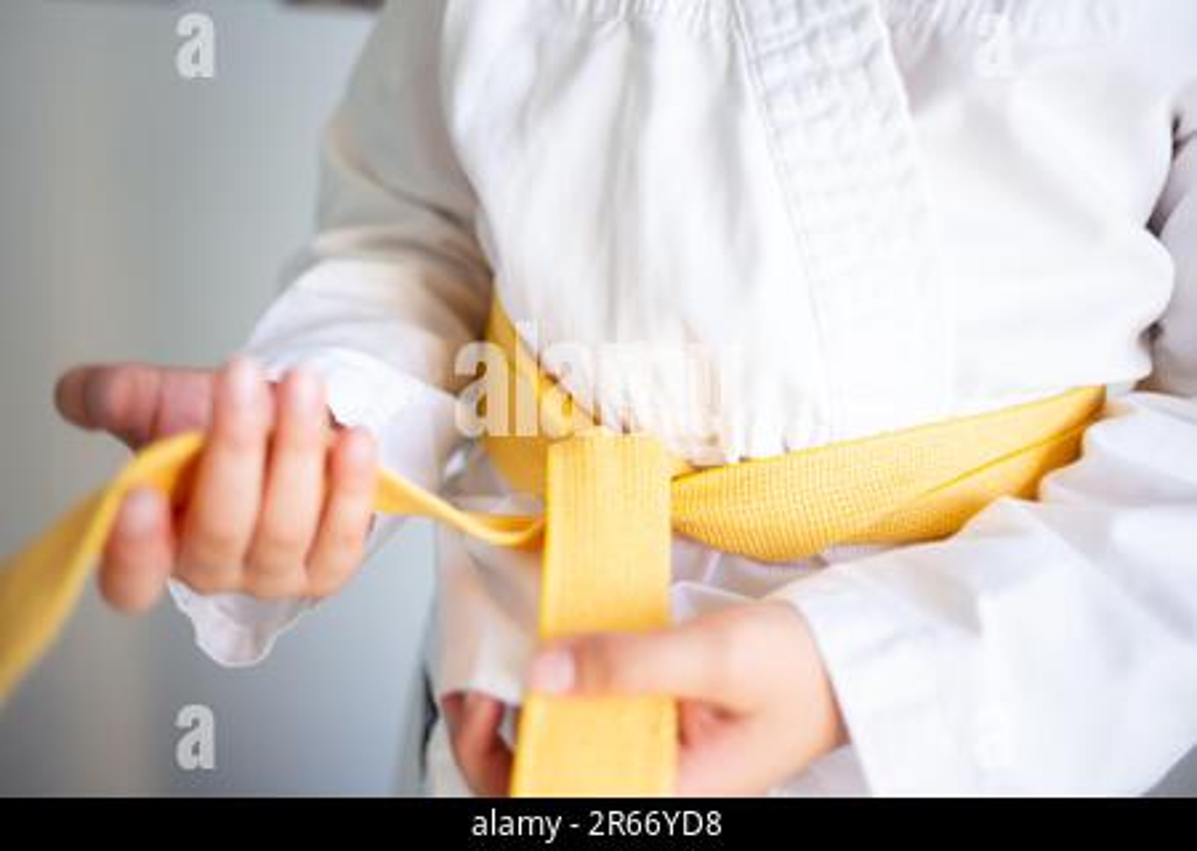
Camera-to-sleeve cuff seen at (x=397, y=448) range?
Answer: around 19.3 in
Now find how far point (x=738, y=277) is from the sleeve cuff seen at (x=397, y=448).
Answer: around 5.1 in
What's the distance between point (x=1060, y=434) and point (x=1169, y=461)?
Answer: around 1.3 in
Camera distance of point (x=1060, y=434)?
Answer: around 18.0 in
